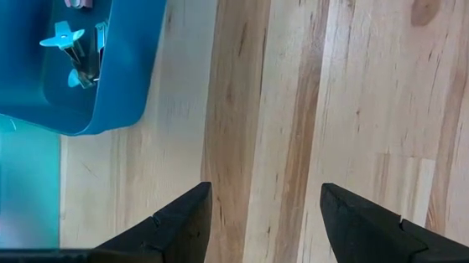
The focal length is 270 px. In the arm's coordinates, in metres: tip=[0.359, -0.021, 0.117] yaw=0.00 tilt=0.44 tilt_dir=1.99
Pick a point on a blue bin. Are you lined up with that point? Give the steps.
Blue bin: at (21, 91)
Going straight down, the gripper lands at: (282, 184)
Offset right in the image ≈ -0.229 m
Offset up in the image ≈ 0.082 m
Image right, in the arm's axes = (cos(yaw), sin(yaw)) = (cos(0.00), sin(0.00)) = (1.000, 0.000)
Image up, in the arm's axes = (-sin(yaw), cos(yaw)) = (0.000, 1.000)
Move = offset right × image right + offset up × image up = -0.229 × (1.000, 0.000) + 0.082 × (0.000, 1.000) = (-0.229, 0.082) m
Goal = tip + move = (0.359, -0.021) + (-0.229, 0.082) = (0.130, 0.061) m
Distance to move = √((-0.229)² + 0.082²) = 0.243 m
Lined up (within 0.02 m)? 0.243 ≥ 0.02, so no
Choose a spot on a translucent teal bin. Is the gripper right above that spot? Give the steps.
Translucent teal bin: at (18, 146)
Going straight down, the gripper lands at: (282, 184)
Offset right in the image ≈ -0.204 m
Offset up in the image ≈ 0.030 m
Image right, in the arm's axes = (cos(yaw), sin(yaw)) = (cos(0.00), sin(0.00)) = (1.000, 0.000)
Image up, in the arm's axes = (-sin(yaw), cos(yaw)) = (0.000, 1.000)
Move = offset right × image right + offset up × image up = -0.204 × (1.000, 0.000) + 0.030 × (0.000, 1.000) = (-0.204, 0.030) m
Goal = tip + move = (0.359, -0.021) + (-0.204, 0.030) = (0.155, 0.009) m
Distance to move = √((-0.204)² + 0.030²) = 0.206 m
Lined up (within 0.02 m)? 0.206 ≥ 0.02, so no
